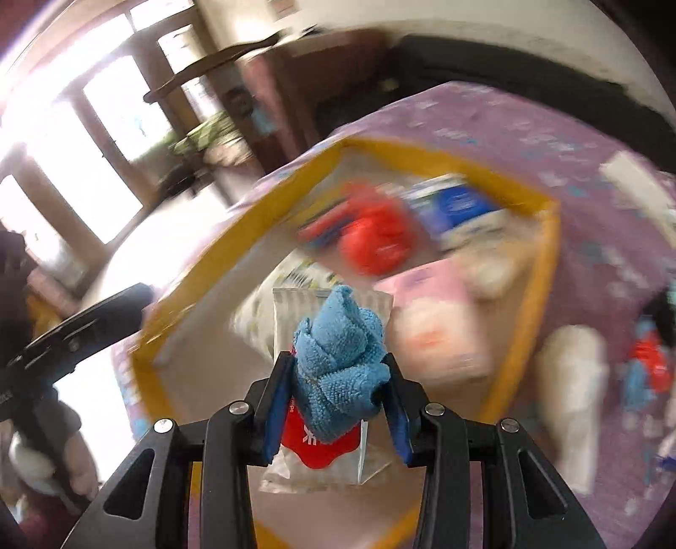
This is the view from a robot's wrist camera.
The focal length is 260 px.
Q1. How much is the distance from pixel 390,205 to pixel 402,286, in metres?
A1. 0.075 meters

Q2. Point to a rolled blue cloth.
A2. 338,359

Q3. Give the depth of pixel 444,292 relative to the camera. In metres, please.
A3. 0.136 meters

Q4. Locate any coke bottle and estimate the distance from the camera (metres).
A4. Coke bottle not visible

